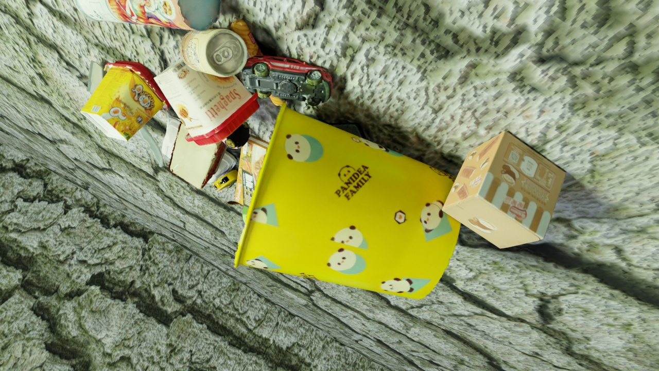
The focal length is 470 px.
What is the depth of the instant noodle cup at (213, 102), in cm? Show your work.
Endpoints: (179, 60), (223, 140)
True span ≈ 14.1 cm
Span in pixels = √((223 - 179)² + (140 - 60)²) = 91 px
Depth = focal length · true span / span in pixels = 470 · 14.1 / 91 = 72.8 cm
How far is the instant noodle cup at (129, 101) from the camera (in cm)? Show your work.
Endpoints: (150, 71), (98, 128)
True span ≈ 14.7 cm
Span in pixels = √((150 - 98)² + (128 - 71)²) = 77 px
Depth = focal length · true span / span in pixels = 470 · 14.7 / 77 = 89.7 cm
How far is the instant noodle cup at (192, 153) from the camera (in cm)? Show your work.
Endpoints: (166, 127), (236, 164)
True span ≈ 17.9 cm
Span in pixels = √((236 - 166)² + (164 - 127)²) = 79 px
Depth = focal length · true span / span in pixels = 470 · 17.9 / 79 = 106.5 cm
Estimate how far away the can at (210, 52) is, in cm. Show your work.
Endpoints: (180, 52), (248, 52)
True span ≈ 8.9 cm
Span in pixels = 248 - 180 = 68 px
Depth = focal length · true span / span in pixels = 470 · 8.9 / 68 = 61.5 cm
